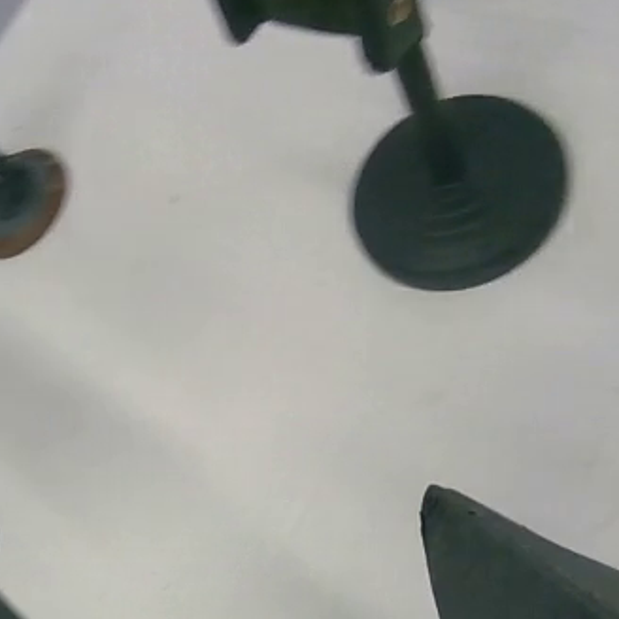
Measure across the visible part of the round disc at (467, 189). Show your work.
Physical size ≈ 10.7 cm
Edges: (362, 242), (560, 144)
Size in the image = √((560 − 362)² + (242 − 144)²) = 221 px
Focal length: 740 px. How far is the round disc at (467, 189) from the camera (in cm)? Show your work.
Depth = focal length × physical size / size in the image = 740 × 10.7 / 221 = 35.8 cm
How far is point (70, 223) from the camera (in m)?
0.529
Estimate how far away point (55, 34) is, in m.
0.615
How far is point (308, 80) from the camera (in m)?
0.469
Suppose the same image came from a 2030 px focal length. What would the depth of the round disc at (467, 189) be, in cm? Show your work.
Depth = focal length × physical size / size in the image = 2030 × 10.7 / 221 = 98.3 cm
